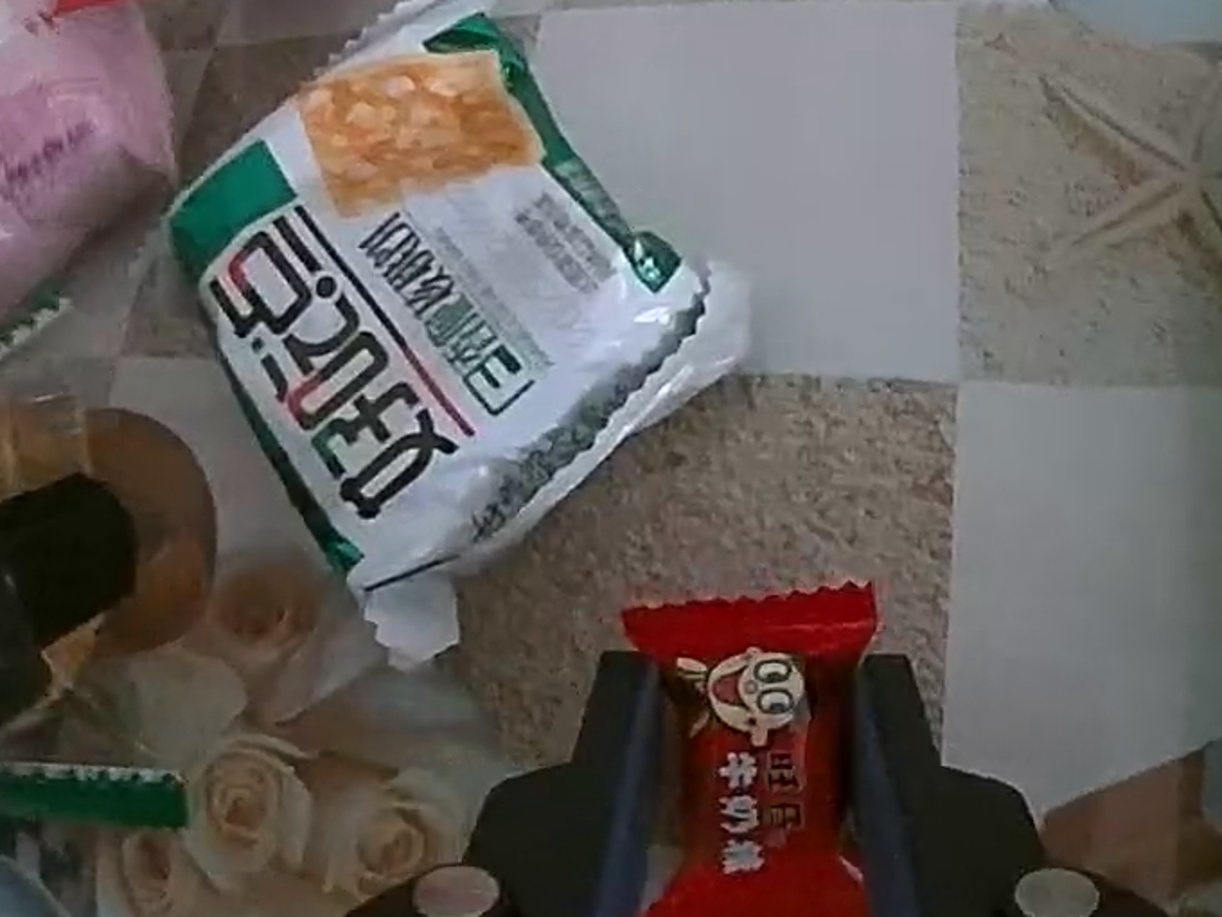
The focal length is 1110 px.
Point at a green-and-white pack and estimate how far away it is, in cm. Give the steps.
Location: (446, 322)
Endpoints: (267, 449), (598, 185)
Apparent size = sqrt((598 - 267)^2 + (449 - 185)^2) = 423 px
Real size ≈ 5.1 cm
Distance from the camera = focal length * real size / apparent size = 1110 * 5.1 / 423 = 13.4 cm
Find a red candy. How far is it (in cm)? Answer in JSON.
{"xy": [755, 671], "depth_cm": 11.7}
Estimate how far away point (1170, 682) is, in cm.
12.4
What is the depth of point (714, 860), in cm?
11.3
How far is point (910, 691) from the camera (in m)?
0.110
